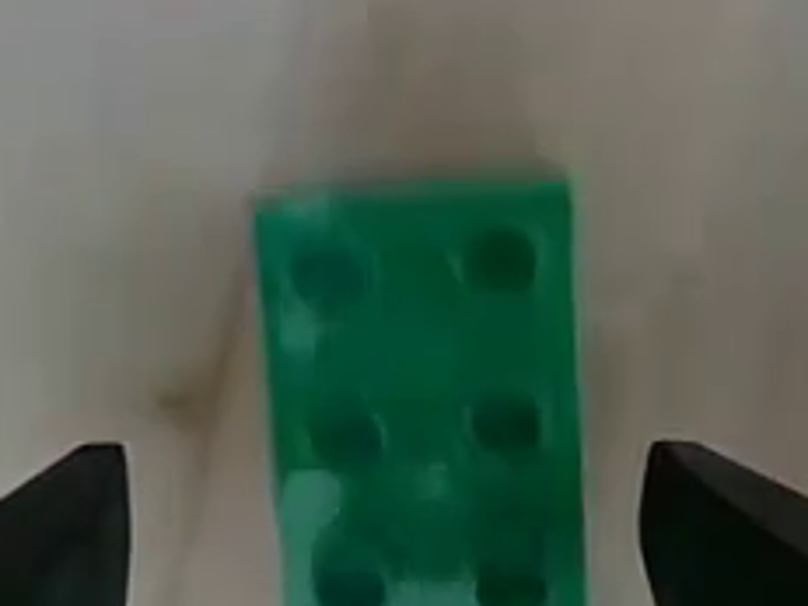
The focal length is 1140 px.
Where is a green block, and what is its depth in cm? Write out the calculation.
Location: (417, 274)
Endpoints: (279, 484), (580, 473)
Size in the image = √((580 - 279)² + (484 - 473)²) = 301 px
Real size ≈ 3.1 cm
Distance from the camera = focal length · real size / size in the image = 1140 · 3.1 / 301 = 11.7 cm
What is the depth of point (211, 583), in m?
0.145
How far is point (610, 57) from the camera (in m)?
0.129
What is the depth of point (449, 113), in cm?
13.2
